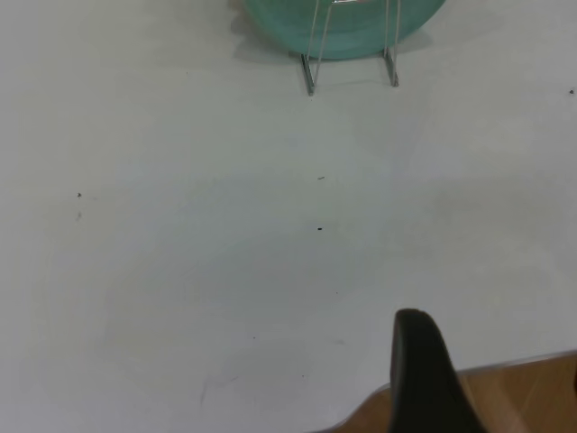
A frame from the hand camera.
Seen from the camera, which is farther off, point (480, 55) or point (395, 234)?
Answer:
point (480, 55)
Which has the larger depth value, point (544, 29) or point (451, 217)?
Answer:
point (544, 29)
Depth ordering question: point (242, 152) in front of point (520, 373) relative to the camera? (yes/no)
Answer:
no
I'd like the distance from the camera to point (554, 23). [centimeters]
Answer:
58.1 cm
